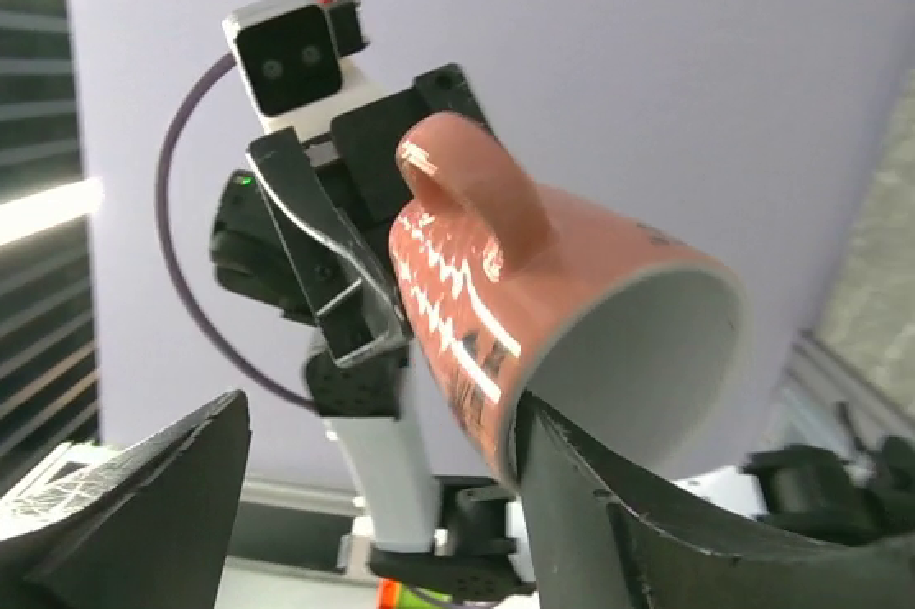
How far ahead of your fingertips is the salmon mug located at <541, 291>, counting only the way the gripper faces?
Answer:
0.8 centimeters
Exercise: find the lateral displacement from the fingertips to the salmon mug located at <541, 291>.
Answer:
3.3 centimeters right
